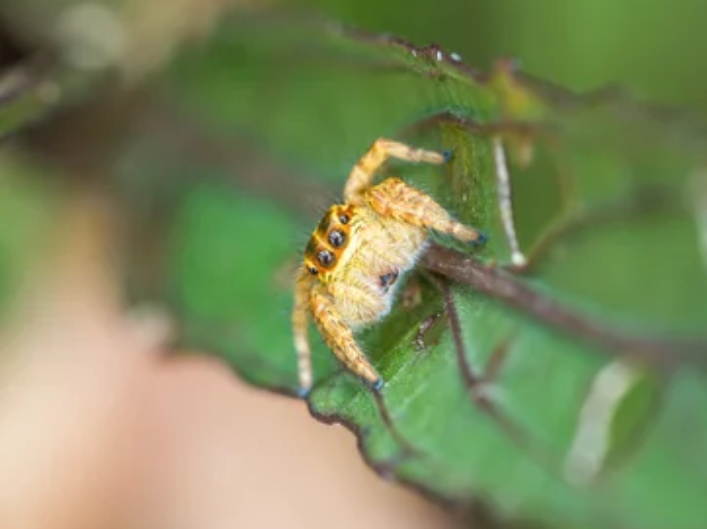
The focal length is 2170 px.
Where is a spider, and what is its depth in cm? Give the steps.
Position in the image: (366, 256)
Edges: (299, 391), (420, 151)
Size in the image = sqrt((420 - 299)^2 + (391 - 151)^2) = 269 px
Physical size: about 1.0 cm
Depth = focal length * physical size / size in the image = 2170 * 1.0 / 269 = 8.1 cm
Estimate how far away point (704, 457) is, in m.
0.092
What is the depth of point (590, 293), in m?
0.095
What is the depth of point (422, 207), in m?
0.080
